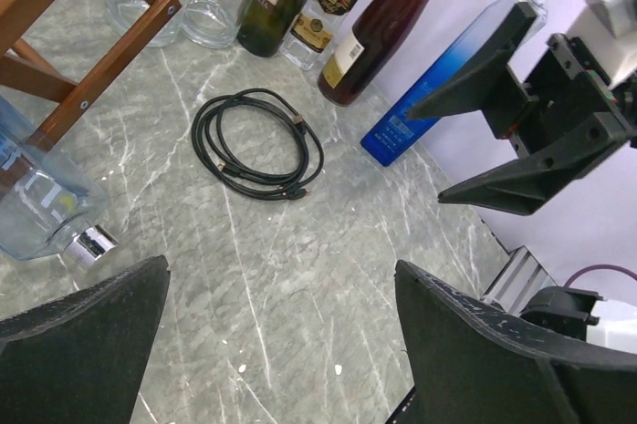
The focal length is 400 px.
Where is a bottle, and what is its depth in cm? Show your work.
Position in the image: (381, 27)
Endpoints: (352, 29), (389, 58)
Size in the image = √((389 − 352)² + (58 − 29)²) = 47 px
Real size ≈ 6.9 cm
Distance = focal length × real size ÷ size in the image = 400 × 6.9 ÷ 47 = 58.7 cm
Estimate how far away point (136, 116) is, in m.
0.44
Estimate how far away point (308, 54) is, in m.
0.62
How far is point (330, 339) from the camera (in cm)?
42.3
